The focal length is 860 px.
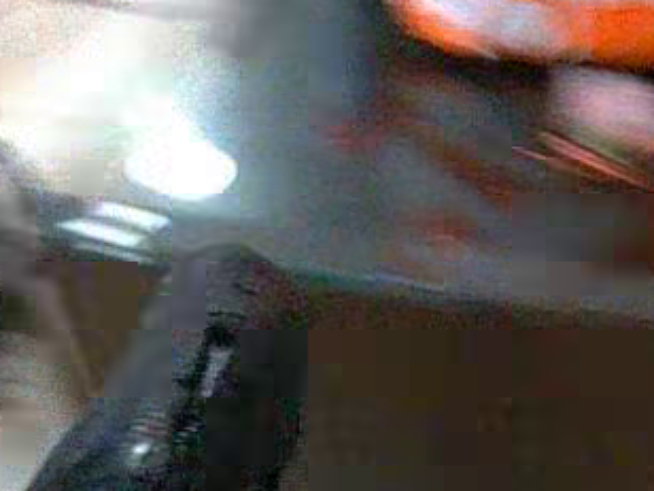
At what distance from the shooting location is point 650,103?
0.426m

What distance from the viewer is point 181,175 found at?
42.0 centimetres

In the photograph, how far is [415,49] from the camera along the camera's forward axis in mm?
492

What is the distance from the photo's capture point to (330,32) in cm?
51.7

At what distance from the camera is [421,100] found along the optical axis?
1.473 feet

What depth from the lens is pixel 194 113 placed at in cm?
46.1

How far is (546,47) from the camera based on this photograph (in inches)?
17.86

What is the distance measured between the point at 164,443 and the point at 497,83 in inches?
16.32

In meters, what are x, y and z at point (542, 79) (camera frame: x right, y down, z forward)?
(0.117, -0.090, 0.455)

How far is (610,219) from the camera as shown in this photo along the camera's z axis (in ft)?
1.196

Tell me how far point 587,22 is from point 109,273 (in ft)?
0.879

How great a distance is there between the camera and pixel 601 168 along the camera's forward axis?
0.390 metres

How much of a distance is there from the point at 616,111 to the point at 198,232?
0.213 m

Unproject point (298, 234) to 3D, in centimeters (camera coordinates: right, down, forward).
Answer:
(-1.1, -0.5, 37.6)

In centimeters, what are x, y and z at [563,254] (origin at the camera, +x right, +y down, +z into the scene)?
(9.9, 0.4, 35.2)

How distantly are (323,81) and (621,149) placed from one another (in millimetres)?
168
